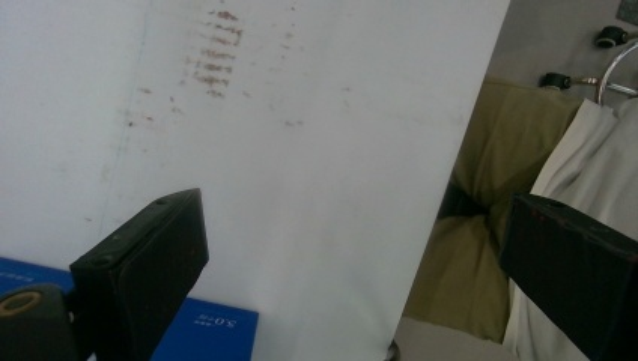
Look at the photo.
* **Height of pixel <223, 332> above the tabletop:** 1.2 inches
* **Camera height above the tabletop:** 11.8 inches
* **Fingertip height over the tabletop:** 7.5 inches
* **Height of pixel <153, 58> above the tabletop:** 0.0 inches
